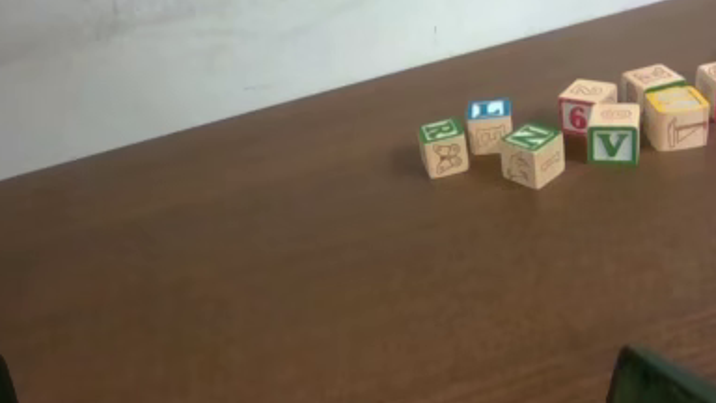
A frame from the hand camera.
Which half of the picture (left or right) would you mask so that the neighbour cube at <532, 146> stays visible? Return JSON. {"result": "left"}
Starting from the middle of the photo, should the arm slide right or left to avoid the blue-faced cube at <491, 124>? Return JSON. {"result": "left"}
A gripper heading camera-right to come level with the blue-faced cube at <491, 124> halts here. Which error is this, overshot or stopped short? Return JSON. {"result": "stopped short"}
